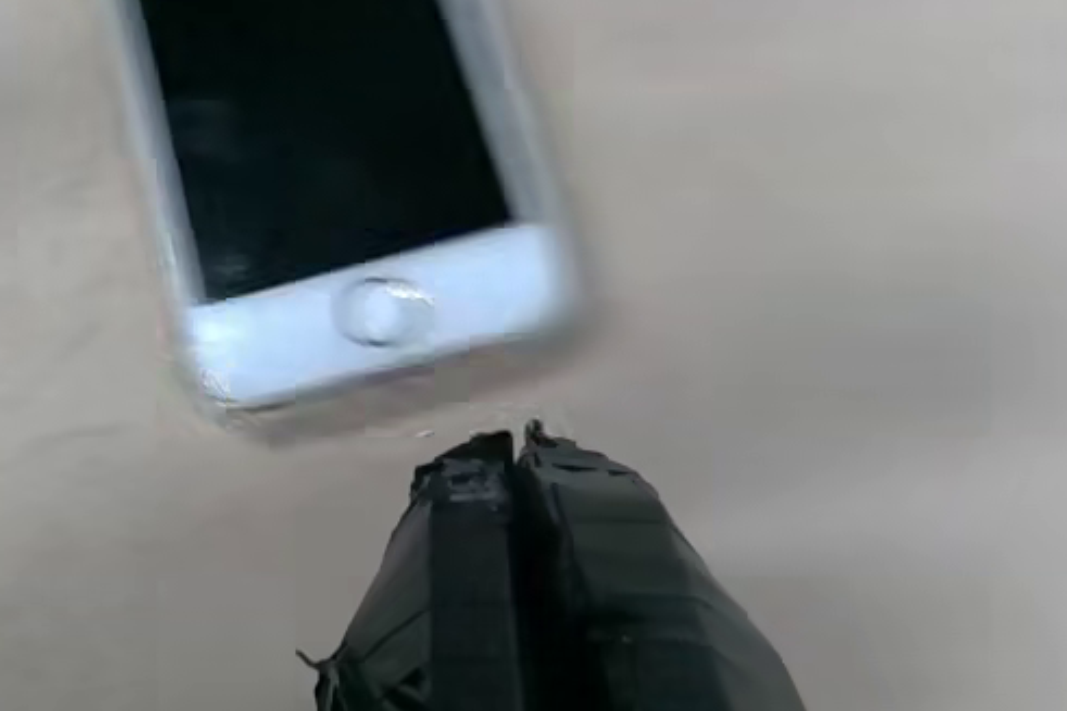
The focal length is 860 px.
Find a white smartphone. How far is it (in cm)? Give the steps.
Pixel: (359, 211)
Opposite edges: (142, 153), (516, 70)
Apparent size = √((516 − 142)² + (153 − 70)²) = 383 px
Physical size ≈ 5.9 cm
Distance from the camera = focal length × physical size / apparent size = 860 × 5.9 / 383 = 13.2 cm
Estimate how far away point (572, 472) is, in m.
0.081
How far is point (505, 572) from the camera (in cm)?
6.6
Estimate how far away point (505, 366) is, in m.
0.131
